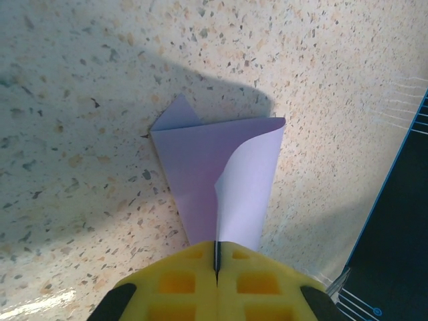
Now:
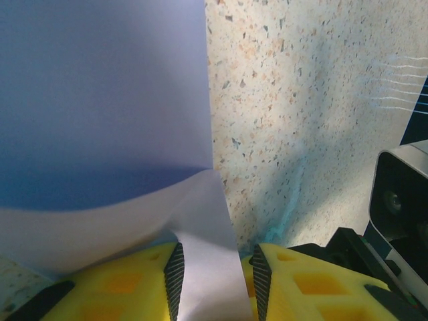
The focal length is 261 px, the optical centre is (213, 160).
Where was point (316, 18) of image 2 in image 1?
[289, 73]
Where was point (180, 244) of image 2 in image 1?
moved
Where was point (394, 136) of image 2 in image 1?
[386, 155]
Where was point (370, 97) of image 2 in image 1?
[353, 125]
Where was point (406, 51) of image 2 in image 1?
[393, 81]
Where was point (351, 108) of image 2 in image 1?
[330, 136]
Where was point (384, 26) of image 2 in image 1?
[363, 66]
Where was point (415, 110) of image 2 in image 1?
[412, 129]
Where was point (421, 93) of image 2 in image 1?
[419, 113]
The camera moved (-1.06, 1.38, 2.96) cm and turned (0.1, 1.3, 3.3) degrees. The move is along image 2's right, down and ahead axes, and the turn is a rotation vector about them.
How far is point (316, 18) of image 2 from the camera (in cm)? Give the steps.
Same point in image 1: (289, 73)
Lens distortion: small
Without the rotation = (289, 73) rotated by (-0.1, -1.3, -3.3) degrees = (278, 70)
Parallax in y = 70 - 18 = 52 px
Pixels from centre = 70 - 160 = -90 px
Depth = (focal length * move down - pixels from centre * move ahead) / parallax = (261 * 1.38 - (-90) * 2.96) / 52 = (360.18 - (-266.4)) / 52 = 626.58 / 52 = 12.0 cm
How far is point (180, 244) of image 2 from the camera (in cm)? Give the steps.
Same point in image 1: it moved, so can't triangulate
Depth ≈ 9.1 cm
